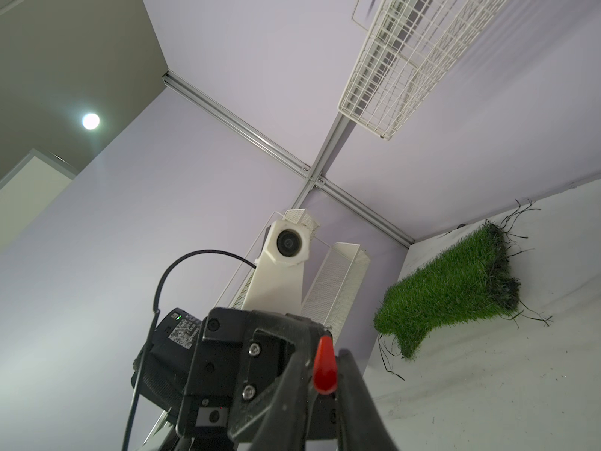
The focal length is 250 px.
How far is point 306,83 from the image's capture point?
567mm

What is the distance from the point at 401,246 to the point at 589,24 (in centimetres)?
65.2

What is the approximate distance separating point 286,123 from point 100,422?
2.672ft

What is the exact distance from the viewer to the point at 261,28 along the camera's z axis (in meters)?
0.521

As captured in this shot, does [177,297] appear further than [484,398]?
Yes

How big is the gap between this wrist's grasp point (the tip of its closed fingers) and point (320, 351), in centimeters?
0.5

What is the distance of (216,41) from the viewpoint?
624mm

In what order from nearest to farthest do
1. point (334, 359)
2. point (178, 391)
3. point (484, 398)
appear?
point (334, 359), point (178, 391), point (484, 398)

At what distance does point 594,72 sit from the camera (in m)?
0.292

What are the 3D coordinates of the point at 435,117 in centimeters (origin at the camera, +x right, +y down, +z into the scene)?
(25.9, -19.2, 46.2)

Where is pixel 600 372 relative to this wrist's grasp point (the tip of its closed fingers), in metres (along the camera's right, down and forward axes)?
(0.318, 0.100, 0.158)

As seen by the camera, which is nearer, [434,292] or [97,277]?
[434,292]

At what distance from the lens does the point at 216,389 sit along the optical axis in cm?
16.1

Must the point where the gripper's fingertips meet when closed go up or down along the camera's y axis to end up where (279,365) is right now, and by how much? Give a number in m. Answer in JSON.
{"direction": "down", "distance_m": 0.031}

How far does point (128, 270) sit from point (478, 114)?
86.5cm

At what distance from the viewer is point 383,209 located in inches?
31.46

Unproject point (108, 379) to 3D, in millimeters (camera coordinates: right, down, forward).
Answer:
(-453, 342, 644)

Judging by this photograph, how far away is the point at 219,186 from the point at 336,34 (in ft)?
1.689

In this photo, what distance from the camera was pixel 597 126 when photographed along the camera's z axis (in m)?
0.329

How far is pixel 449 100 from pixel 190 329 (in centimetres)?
50.0

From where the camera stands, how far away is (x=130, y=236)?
0.727 meters

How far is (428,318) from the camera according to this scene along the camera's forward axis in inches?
19.30

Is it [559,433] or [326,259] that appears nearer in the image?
[559,433]

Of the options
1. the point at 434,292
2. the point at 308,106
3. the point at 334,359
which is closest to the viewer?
the point at 334,359

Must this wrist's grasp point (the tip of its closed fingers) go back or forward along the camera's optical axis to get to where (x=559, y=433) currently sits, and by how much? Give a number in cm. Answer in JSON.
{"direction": "forward", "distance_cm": 16.7}

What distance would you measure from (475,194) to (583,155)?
190 millimetres

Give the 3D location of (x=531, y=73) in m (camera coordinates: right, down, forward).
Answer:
(0.327, -0.200, 0.329)
